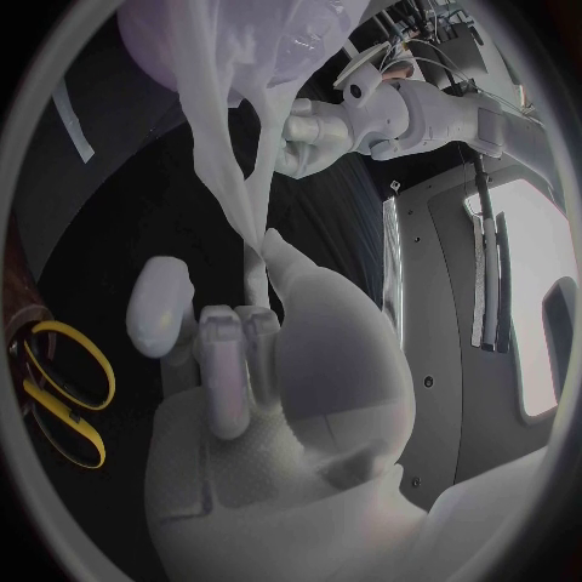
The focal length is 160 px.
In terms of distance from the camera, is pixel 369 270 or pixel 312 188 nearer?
pixel 312 188

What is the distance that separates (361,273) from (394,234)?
3.460ft

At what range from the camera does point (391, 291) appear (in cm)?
150.3

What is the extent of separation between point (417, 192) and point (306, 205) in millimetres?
2053

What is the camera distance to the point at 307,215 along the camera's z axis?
0.88m

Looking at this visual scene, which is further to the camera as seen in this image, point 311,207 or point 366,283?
point 366,283

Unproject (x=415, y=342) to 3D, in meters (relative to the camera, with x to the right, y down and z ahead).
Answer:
(1.095, 0.354, 1.105)

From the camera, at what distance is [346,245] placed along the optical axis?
1117 mm

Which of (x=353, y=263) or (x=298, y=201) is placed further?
(x=353, y=263)

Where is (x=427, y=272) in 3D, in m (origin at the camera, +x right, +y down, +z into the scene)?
(1.389, -0.143, 1.249)

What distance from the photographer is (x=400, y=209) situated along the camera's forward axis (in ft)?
6.11

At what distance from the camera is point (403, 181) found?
185.6cm

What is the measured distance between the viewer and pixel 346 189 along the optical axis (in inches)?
50.85

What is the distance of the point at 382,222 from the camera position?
1941 millimetres

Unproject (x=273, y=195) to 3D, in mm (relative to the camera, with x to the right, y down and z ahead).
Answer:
(-59, -361, 730)

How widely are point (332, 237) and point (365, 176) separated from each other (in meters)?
1.43

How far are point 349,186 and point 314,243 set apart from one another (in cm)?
87.9

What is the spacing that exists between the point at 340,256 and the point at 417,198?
1.78m

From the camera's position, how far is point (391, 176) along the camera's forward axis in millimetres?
1902

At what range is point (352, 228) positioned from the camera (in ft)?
4.05

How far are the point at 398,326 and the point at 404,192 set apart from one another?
1.76m
